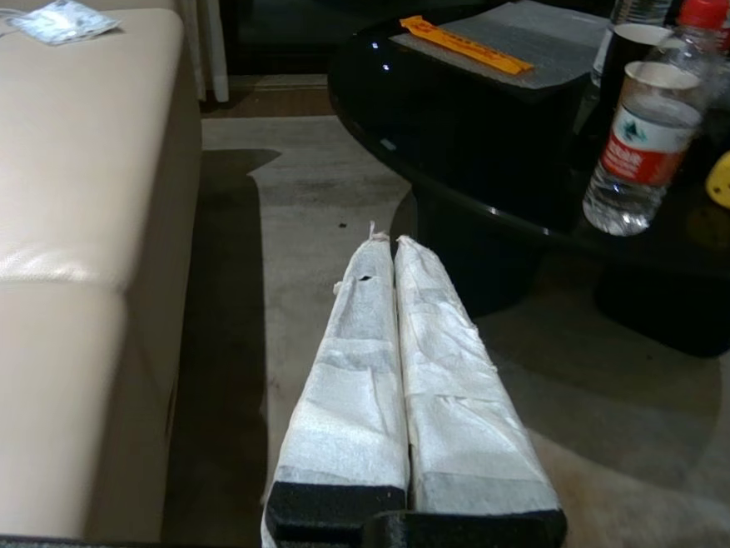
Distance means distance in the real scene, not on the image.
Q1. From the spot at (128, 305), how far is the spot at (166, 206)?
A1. 234 mm.

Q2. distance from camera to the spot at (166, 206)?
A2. 680 mm.

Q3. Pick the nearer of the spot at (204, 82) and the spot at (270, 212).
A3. The spot at (270, 212).

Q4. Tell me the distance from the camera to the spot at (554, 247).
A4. 553 mm.

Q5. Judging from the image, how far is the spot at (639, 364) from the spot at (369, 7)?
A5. 1412 mm.

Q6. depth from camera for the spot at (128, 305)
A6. 480 mm.

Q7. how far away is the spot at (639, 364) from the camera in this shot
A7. 995 mm.

